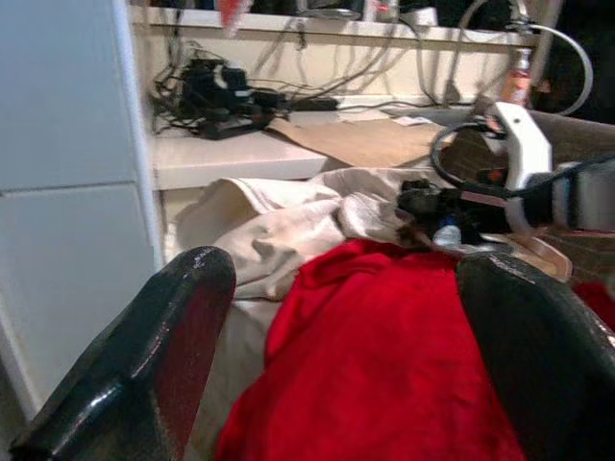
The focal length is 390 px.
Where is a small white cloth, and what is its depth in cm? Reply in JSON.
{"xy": [274, 225], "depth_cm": 36.3}
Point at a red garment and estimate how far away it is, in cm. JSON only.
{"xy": [375, 375], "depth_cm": 23.2}
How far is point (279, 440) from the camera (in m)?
0.21
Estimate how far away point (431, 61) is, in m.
1.11
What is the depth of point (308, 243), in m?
0.36
